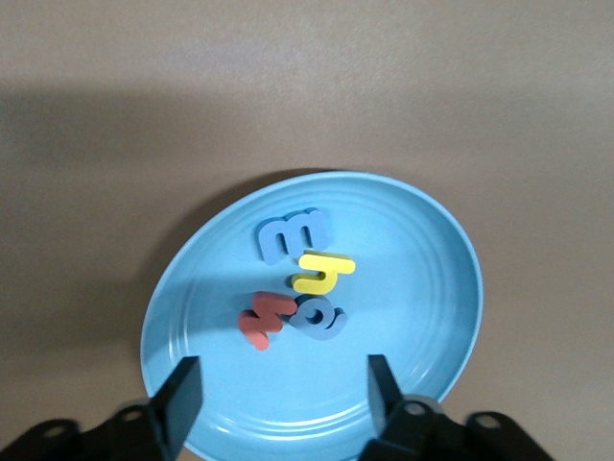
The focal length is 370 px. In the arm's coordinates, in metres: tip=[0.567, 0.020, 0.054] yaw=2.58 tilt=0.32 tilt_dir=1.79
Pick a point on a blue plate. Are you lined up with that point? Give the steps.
Blue plate: at (289, 400)
Where the gripper would land: (269, 312)
Gap right in the image ≈ 0.009 m
Gap up in the image ≈ -0.071 m
Image right, in the arm's axes = (cos(yaw), sin(yaw)) = (cos(2.58), sin(2.58)) = (-0.846, 0.533)
Image up, in the arm's axes = (-sin(yaw), cos(yaw)) = (-0.533, -0.846)
Move = gap right × image right + gap up × image up = 0.009 × (-0.846, 0.533) + (-0.071) × (-0.533, -0.846) = (0.030, 0.065) m
Target = tip + move = (0.567, 0.020) + (0.030, 0.065) = (0.597, 0.085) m
Length of the move = √(0.030² + 0.065²) = 0.072 m
Lined up (within 0.02 m)? 0.072 ≥ 0.02, so no
